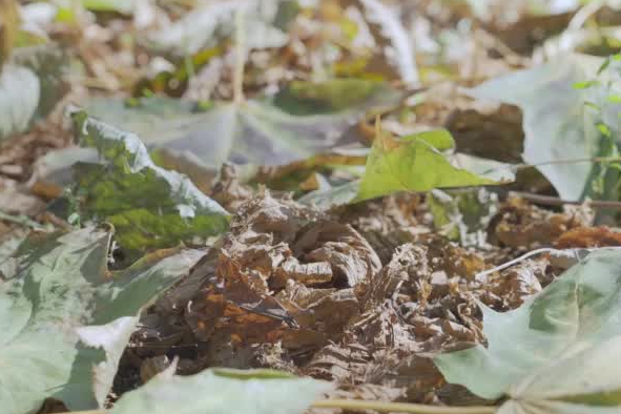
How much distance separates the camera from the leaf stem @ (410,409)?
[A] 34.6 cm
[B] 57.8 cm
A
